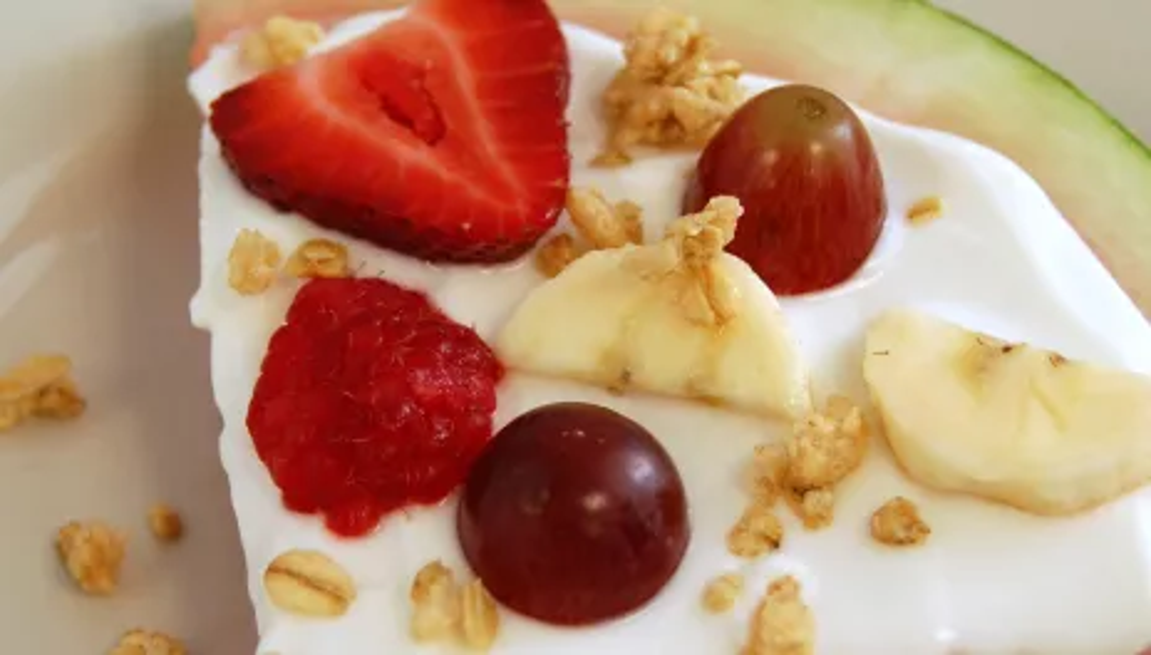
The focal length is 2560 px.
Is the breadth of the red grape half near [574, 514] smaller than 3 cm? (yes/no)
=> yes
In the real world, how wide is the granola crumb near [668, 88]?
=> 1.2 cm
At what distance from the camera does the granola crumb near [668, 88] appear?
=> 25.5 cm
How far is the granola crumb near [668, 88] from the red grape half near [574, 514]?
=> 5.6 cm
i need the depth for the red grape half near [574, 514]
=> 21.7 cm
